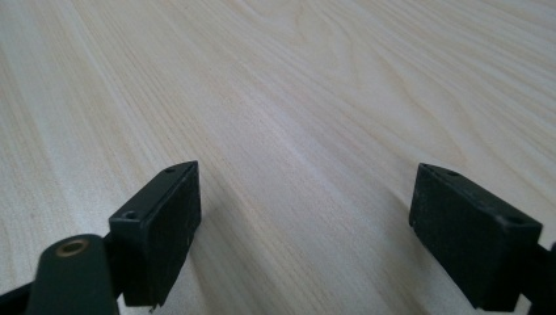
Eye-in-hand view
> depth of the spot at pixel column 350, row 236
Roughly 4.0 inches from the viewpoint.
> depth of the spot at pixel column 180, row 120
Roughly 5.0 inches from the viewpoint.
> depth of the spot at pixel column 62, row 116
Roughly 5.0 inches from the viewpoint.
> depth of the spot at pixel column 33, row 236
Roughly 4.0 inches from the viewpoint.
